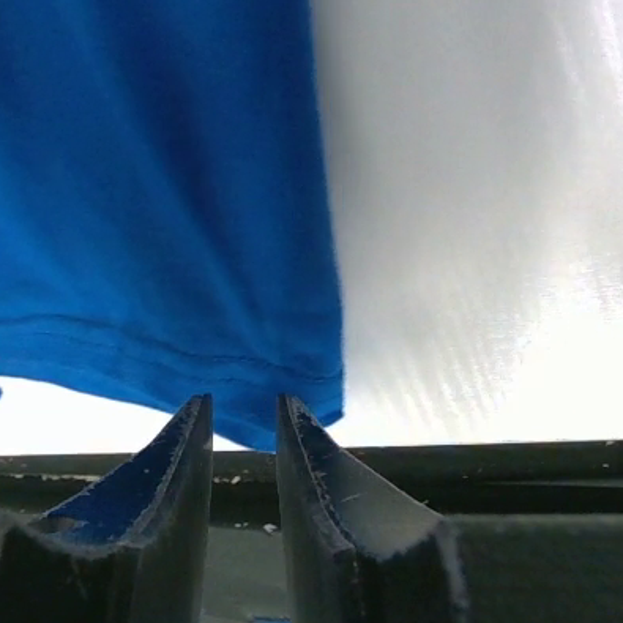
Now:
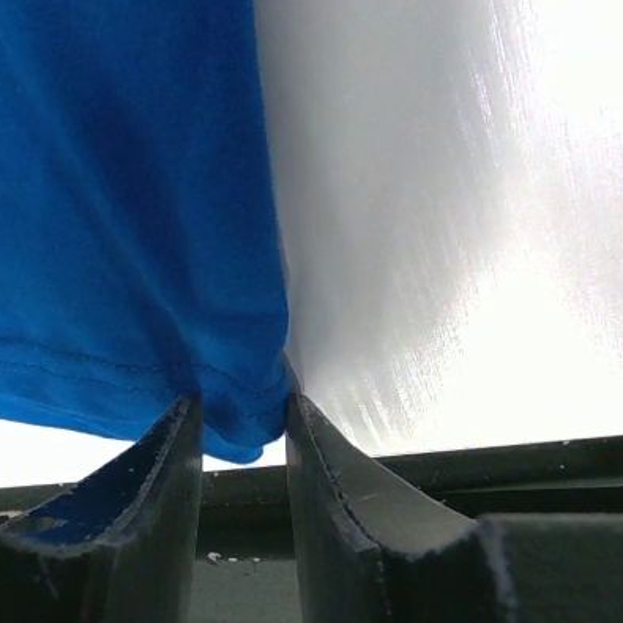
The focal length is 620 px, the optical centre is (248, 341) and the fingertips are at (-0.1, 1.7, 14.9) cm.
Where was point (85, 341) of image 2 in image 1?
[158, 329]
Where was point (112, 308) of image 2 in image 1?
[186, 301]
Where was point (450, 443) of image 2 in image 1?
[493, 437]
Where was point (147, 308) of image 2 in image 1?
[212, 303]
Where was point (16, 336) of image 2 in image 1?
[100, 321]
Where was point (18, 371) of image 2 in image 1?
[99, 352]
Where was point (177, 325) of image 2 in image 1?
[238, 320]
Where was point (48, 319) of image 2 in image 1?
[128, 307]
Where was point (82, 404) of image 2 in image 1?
[149, 386]
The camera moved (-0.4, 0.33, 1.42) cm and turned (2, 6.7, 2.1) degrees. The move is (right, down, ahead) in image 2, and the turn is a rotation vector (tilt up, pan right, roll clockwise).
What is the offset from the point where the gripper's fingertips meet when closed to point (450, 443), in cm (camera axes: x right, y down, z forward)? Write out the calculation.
Same point in image 1: (493, 437)
Lens distortion: small
With the camera's turn undone = (493, 437) rotated by (-2, -6.7, -2.1) degrees = (417, 448)
Shift in x = 417 - 450 = -33 px
Pixels from centre = 417 - 248 = 169 px
Depth = (focal length * move right - pixels from centre * move ahead) / shift = (620 * (-0.4) - 169 * 1.42) / (-33) = (-248 - 239.98) / (-33) = -487.98 / (-33) = 14.8 cm
Right of the camera = (x - centre x) * depth / focal length = (450 - 248) * 14.8 / 620 = 4.8 cm
Down from the camera = (y - centre y) * depth / focal length = (443 - 341) * 14.8 / 620 = 2.4 cm
Offset = (right, down, depth) - fingertips = (4.8, 2.4, 14.8) - (-0.1, 1.7, 14.9) = (4.9, 0.7, -0.1) cm
Between the fingers? maybe
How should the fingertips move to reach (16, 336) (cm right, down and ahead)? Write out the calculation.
Same point in image 1: (100, 321)
Lens distortion: small
With the camera's turn undone = (100, 321) rotated by (-2, -6.7, -2.1) degrees = (21, 349)
Shift in y = 349 - 336 = 13 px
Pixels from centre = 349 - 341 = 8 px
Depth = (focal length * move down - pixels from centre * move ahead) / shift = (620 * 0.33 - 8 * 1.42) / 13 = (204.6 - 11.36) / 13 = 193.24 / 13 = 14.9 cm
Right of the camera = (x - centre x) * depth / focal length = (16 - 248) * 14.9 / 620 = -5.6 cm
Down from the camera = (y - centre y) * depth / focal length = (336 - 341) * 14.9 / 620 = -0.1 cm
Offset = (right, down, depth) - fingertips = (-5.6, -0.1, 14.9) - (-0.1, 1.7, 14.9) = (-5.5, -1.8, 0.0) cm
Between the fingers? no
